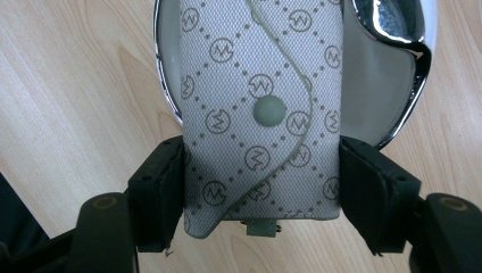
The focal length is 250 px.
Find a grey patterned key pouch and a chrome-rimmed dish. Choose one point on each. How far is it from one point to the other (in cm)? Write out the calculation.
Grey patterned key pouch: at (262, 107), depth ≈ 8.2 cm
Chrome-rimmed dish: at (410, 63), depth ≈ 10.0 cm
Gap in the image plane ≈ 6.6 cm
Depth gap = 10.0 − 8.2 = 1.8 cm
Total distance = √(gap in the image plane² + depth gap²) = √(6.6² + 1.8²) = 6.8 cm
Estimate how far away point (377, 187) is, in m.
0.069
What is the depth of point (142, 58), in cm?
19.1
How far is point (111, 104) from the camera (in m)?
0.194
